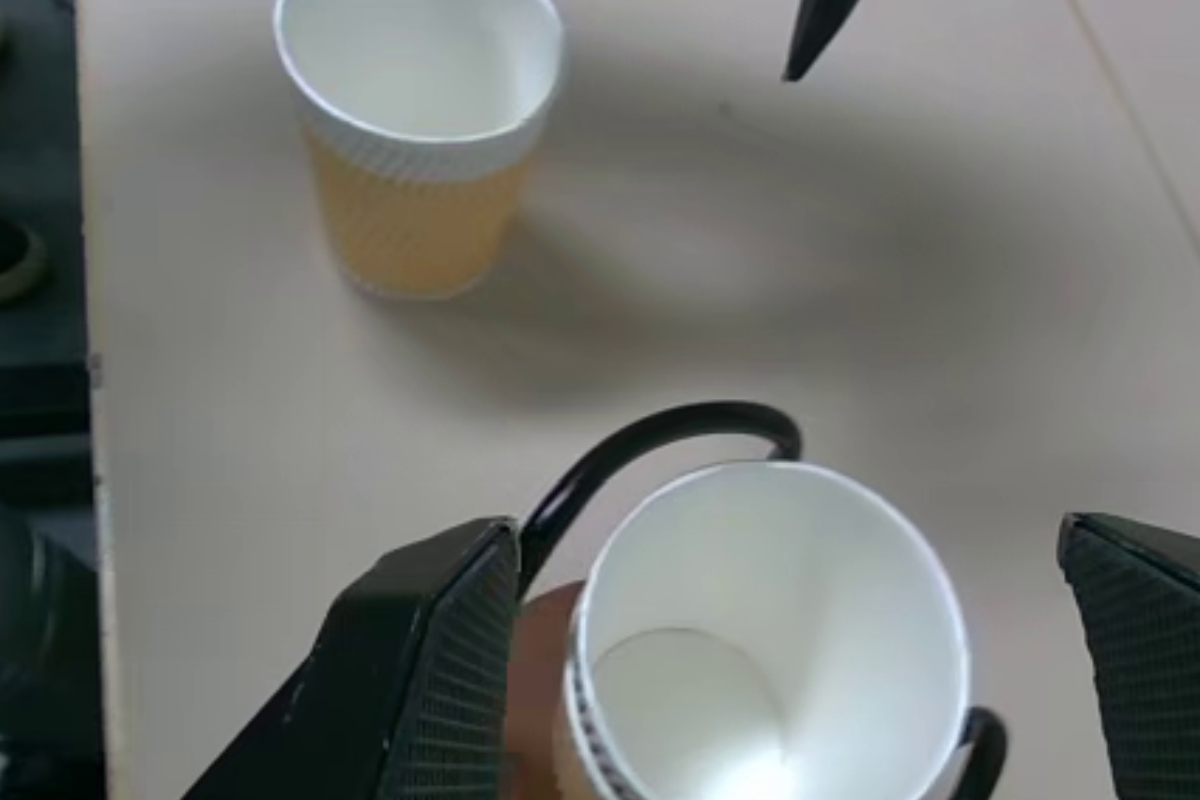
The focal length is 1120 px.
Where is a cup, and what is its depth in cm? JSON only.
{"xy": [426, 71], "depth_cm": 32.1}
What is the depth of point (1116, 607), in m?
0.09
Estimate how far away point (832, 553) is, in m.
0.24
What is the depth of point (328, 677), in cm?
7.2
